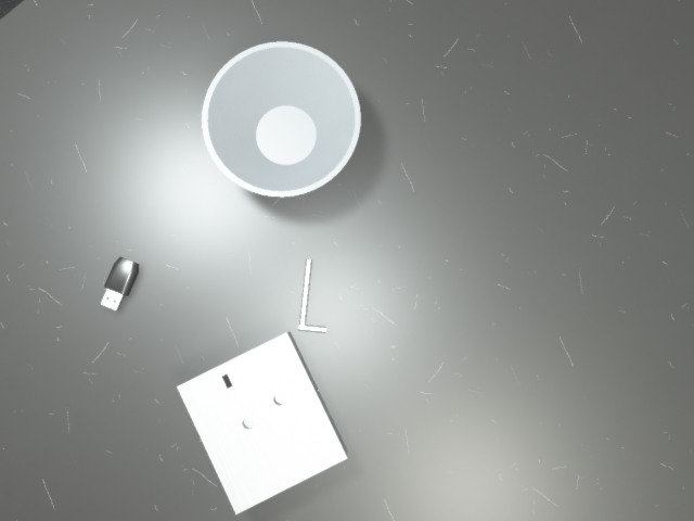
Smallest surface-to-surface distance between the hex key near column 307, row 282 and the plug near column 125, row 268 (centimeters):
11.6
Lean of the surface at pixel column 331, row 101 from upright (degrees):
35
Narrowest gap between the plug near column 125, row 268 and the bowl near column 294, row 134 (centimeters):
9.5
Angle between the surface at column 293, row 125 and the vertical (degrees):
90
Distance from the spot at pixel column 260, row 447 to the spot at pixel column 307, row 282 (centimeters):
11.5
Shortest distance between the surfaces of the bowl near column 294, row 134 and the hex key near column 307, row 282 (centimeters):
5.5
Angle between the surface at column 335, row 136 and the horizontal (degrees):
55
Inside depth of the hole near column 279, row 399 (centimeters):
1.5
